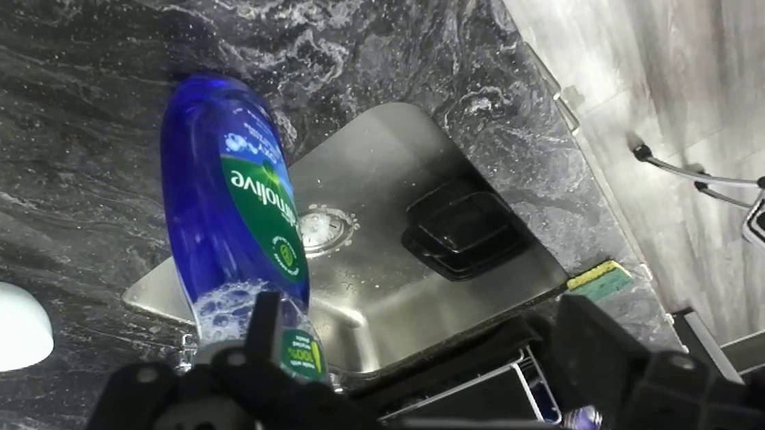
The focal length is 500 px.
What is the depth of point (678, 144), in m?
2.058
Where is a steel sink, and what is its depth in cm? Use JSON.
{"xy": [383, 292], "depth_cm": 94.5}
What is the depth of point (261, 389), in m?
0.103
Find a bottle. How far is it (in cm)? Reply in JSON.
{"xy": [225, 198], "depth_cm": 27.4}
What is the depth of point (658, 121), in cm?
190.9
